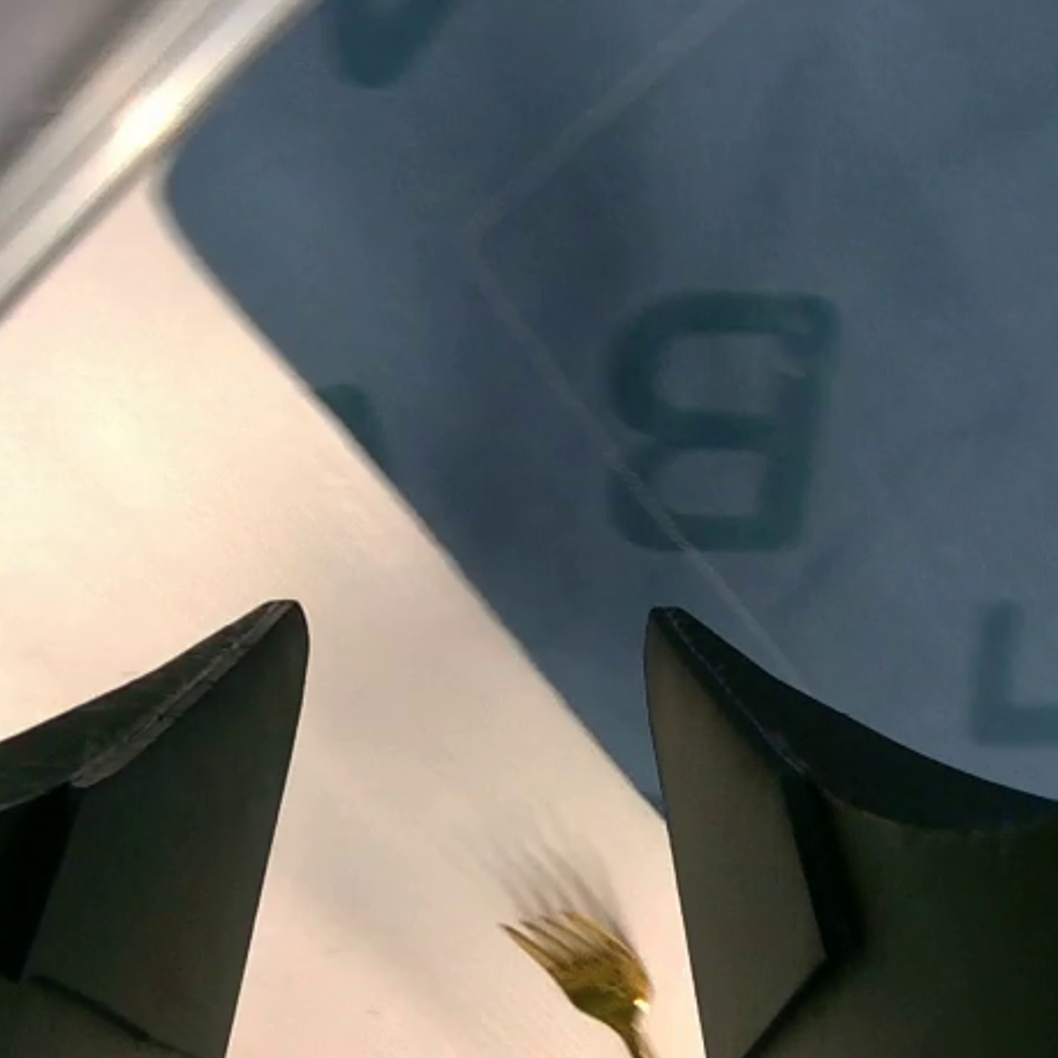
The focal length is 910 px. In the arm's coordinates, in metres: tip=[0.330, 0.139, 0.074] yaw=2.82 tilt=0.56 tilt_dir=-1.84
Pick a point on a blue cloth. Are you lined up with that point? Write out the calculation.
Blue cloth: at (799, 297)
Where the gripper would land: (494, 514)
Offset right in the image ≈ 0.061 m
Offset up in the image ≈ 0.048 m
Image right, in the arm's axes = (cos(yaw), sin(yaw)) = (cos(2.82), sin(2.82)) = (-0.949, 0.316)
Image up, in the arm's axes = (-sin(yaw), cos(yaw)) = (-0.316, -0.949)
Move = offset right × image right + offset up × image up = 0.061 × (-0.949, 0.316) + 0.048 × (-0.316, -0.949) = (-0.073, -0.026) m
Target = tip + move = (0.330, 0.139) + (-0.073, -0.026) = (0.257, 0.113) m
Length of the move = √((-0.073)² + (-0.026)²) = 0.077 m
Lined up (within 0.02 m)? 0.077 ≥ 0.02, so no
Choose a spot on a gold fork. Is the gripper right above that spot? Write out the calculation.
Gold fork: at (589, 957)
Where the gripper would land: (494, 514)
Offset right in the image ≈ 0.025 m
Offset up in the image ≈ -0.128 m
Image right, in the arm's axes = (cos(yaw), sin(yaw)) = (cos(2.82), sin(2.82)) = (-0.949, 0.316)
Image up, in the arm's axes = (-sin(yaw), cos(yaw)) = (-0.316, -0.949)
Move = offset right × image right + offset up × image up = 0.025 × (-0.949, 0.316) + (-0.128) × (-0.316, -0.949) = (0.017, 0.129) m
Target = tip + move = (0.330, 0.139) + (0.017, 0.129) = (0.347, 0.268) m
Length of the move = √(0.017² + 0.129²) = 0.130 m
Lined up (within 0.02 m)? 0.130 ≥ 0.02, so no
